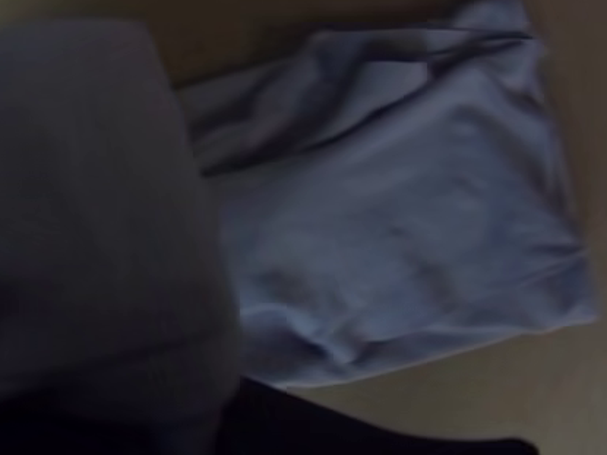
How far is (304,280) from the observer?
25.1cm

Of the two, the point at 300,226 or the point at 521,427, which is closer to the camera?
the point at 300,226

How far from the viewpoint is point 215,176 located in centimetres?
23.6

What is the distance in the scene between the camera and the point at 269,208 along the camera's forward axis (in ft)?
0.796

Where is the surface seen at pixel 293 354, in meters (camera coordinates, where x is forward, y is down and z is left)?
(0.254, 0.064, 0.004)

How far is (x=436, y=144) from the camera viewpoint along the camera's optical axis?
0.864 feet

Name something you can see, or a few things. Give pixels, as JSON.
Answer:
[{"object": "t-shirt", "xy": [34, 215]}]

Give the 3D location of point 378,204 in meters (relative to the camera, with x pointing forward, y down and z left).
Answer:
(0.258, -0.012, -0.039)

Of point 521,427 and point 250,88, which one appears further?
point 521,427

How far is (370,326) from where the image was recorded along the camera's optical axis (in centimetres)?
26.3

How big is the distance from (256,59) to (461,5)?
0.141m

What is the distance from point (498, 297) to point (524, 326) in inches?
1.64

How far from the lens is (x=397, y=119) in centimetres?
25.5

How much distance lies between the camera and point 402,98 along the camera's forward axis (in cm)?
25.5

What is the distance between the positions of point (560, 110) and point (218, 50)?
0.774 feet

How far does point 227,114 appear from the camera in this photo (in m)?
0.240

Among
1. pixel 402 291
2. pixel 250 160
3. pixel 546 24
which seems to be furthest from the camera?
pixel 546 24

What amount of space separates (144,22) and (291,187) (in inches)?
4.52
